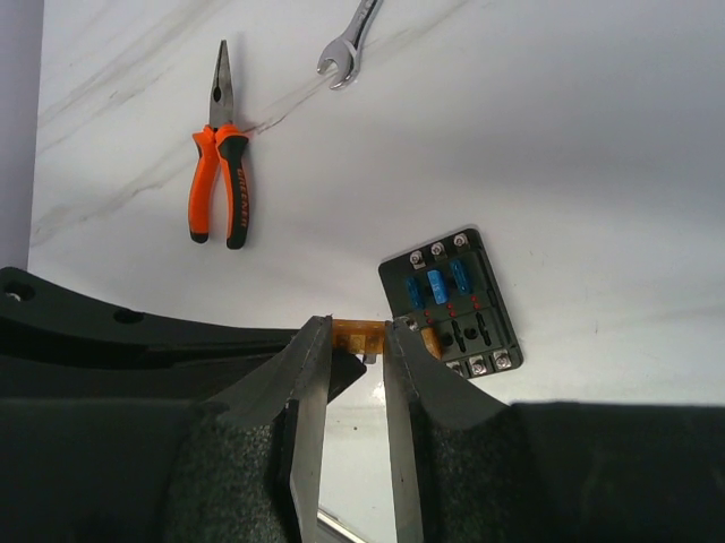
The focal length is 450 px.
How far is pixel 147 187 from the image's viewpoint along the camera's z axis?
0.431 meters

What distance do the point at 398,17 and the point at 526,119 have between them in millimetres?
109

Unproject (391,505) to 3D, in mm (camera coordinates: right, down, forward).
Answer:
(18, 159, 304)

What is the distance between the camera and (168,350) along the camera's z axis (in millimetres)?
144

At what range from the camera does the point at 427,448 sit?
0.065 m

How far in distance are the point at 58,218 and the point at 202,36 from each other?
1.018 ft

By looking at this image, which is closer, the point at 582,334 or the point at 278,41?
the point at 582,334

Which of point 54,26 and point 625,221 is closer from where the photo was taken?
point 625,221

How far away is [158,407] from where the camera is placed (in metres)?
0.034

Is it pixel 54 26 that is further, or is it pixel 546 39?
pixel 54 26

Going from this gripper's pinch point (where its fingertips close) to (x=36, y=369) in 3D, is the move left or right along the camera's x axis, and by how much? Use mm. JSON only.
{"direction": "left", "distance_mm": 86}

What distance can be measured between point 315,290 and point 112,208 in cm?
28.2

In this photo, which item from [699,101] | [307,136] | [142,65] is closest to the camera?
[699,101]

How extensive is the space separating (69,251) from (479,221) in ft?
1.621

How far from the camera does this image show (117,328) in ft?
0.468

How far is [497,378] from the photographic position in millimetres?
260

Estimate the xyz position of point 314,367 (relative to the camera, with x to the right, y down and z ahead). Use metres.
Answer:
(-0.012, 0.022, 0.105)

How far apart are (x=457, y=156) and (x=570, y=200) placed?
0.069 meters

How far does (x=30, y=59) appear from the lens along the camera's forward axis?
0.541 meters

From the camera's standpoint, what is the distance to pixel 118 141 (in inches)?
17.87

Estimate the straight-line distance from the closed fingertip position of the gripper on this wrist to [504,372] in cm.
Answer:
14.5

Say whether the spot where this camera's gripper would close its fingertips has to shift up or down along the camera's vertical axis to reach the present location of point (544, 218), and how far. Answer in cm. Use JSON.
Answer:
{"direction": "up", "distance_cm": 4.8}

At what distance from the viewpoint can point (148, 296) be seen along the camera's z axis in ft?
1.444

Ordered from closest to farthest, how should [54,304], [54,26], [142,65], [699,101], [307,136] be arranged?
[54,304], [699,101], [307,136], [142,65], [54,26]

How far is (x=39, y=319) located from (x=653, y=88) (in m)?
0.271

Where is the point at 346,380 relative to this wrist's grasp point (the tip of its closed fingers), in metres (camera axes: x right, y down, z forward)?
(-0.001, 0.019, 0.005)

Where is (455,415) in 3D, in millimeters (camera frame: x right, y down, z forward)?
(14, 22, 69)
